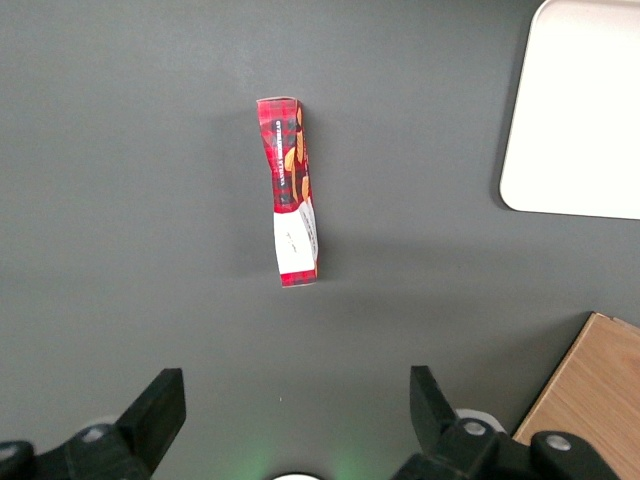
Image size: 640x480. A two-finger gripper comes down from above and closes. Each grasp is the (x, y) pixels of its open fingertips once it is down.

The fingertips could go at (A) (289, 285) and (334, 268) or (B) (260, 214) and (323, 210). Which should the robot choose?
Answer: B

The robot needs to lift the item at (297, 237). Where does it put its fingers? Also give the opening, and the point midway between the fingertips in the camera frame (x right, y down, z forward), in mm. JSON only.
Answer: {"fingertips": [[262, 204], [318, 163]], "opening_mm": 84, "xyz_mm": [-40, -74, 468]}

